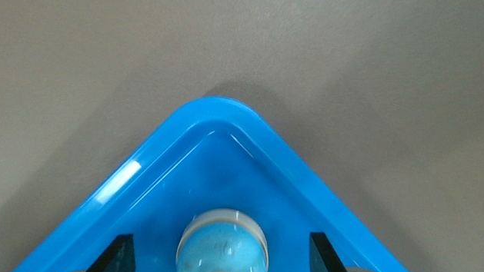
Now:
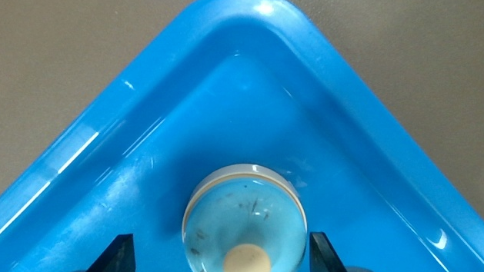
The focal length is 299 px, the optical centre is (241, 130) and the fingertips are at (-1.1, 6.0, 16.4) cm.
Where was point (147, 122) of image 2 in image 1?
[154, 178]
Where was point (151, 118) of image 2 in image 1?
[157, 175]
